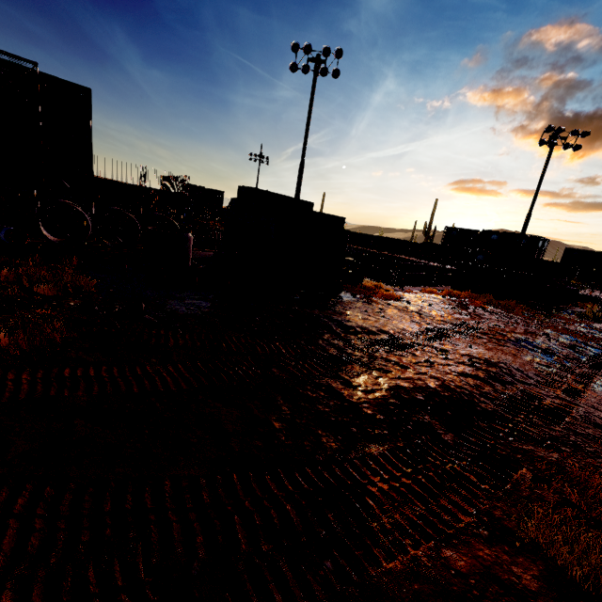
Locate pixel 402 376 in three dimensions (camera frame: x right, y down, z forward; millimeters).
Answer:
(1764, 1321, 5250)

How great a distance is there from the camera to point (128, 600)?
1.83m

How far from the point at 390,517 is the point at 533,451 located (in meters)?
2.45

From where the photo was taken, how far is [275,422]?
144 inches

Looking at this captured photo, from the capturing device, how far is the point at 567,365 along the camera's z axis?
26.2ft

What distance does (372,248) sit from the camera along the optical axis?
1868 inches

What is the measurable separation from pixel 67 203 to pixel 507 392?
14685 millimetres

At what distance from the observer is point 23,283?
22.3 feet

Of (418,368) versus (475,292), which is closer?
(418,368)

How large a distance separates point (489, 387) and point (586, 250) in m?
54.0

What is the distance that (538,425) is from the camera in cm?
440

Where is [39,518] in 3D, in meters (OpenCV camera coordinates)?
(-1.88, 1.57, 2.17)

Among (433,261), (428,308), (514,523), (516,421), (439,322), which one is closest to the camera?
(514,523)

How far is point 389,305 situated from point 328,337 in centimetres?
506

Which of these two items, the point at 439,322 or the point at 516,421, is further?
the point at 439,322

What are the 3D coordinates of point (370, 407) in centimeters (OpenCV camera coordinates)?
(96, 148, 417)

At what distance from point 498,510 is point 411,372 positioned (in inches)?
98.0

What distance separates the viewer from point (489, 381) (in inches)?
215

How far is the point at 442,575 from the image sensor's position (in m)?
2.38

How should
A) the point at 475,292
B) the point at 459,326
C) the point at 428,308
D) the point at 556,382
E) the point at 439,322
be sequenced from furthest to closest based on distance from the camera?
the point at 475,292 → the point at 428,308 → the point at 439,322 → the point at 459,326 → the point at 556,382

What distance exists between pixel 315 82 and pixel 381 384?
1835 cm

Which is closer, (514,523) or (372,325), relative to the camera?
(514,523)

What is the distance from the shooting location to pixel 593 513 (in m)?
2.99
